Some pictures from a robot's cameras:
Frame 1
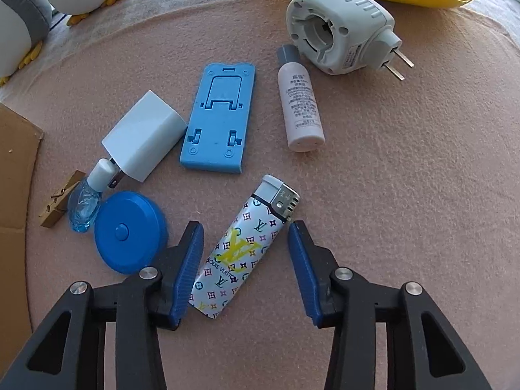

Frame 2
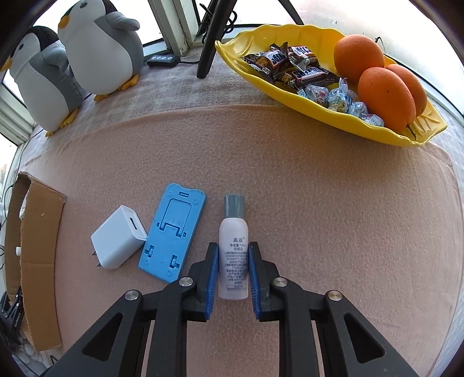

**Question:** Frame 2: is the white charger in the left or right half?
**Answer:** left

